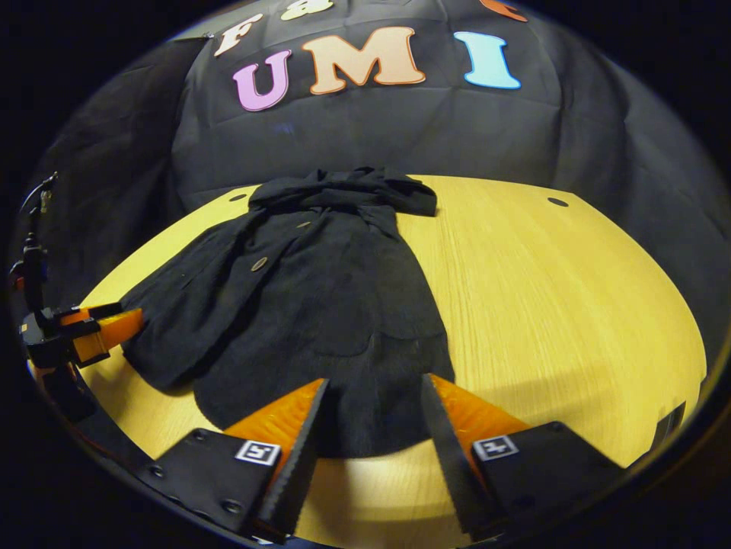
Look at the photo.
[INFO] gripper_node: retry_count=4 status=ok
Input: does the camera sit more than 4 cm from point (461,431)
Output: yep
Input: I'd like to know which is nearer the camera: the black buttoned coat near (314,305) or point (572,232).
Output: the black buttoned coat near (314,305)
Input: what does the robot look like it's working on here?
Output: It seems to be handling a garment laid out on the table, maybe to fold or flatten it.
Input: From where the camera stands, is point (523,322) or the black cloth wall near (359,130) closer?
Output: point (523,322)
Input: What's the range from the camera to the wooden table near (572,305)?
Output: 17.8 cm
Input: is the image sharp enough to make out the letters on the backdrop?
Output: Yes, the letters U, M and I are clear, though the wide lens bends the view.
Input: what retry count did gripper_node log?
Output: It logged a retry count of 4.
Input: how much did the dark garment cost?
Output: Can't tell from a photo.
